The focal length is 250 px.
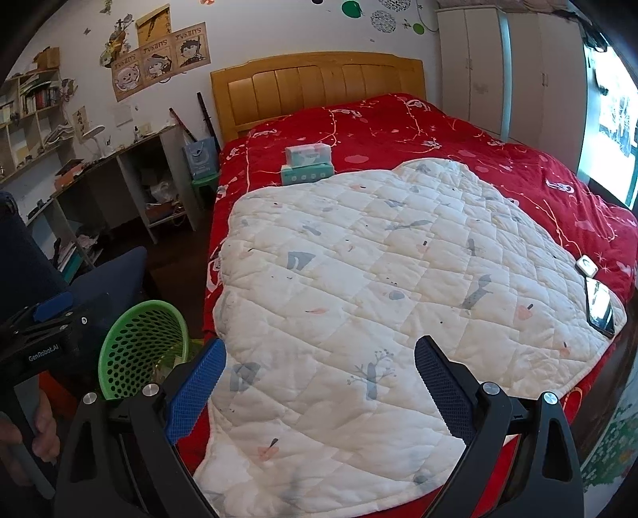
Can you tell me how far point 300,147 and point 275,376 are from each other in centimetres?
61.6

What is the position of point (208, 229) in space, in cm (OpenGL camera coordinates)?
(-76.7, 29.2, -158.2)

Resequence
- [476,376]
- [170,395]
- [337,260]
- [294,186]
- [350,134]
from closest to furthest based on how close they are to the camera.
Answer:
1. [170,395]
2. [476,376]
3. [337,260]
4. [294,186]
5. [350,134]

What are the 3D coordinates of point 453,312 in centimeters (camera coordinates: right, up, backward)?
(17.7, -5.4, -28.4)

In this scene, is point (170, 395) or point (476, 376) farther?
point (476, 376)

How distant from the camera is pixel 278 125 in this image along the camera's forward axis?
1373 millimetres

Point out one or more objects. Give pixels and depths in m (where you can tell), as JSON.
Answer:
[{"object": "phone", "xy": [597, 307]}, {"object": "white quilt", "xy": [378, 286], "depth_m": 0.346}]

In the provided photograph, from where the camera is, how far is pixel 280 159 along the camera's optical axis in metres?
0.855

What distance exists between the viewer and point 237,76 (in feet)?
4.202

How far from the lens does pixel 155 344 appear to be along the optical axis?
21.11 inches

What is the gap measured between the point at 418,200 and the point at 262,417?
53.8 centimetres

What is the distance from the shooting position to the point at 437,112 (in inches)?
54.30

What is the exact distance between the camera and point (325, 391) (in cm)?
23.2

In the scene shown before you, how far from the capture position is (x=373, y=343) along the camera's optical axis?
26.7 cm

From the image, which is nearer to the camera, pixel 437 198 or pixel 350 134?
pixel 437 198

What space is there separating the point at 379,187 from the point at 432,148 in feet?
1.963

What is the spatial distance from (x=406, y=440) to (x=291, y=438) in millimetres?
114

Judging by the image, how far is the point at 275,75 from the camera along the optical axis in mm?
1343
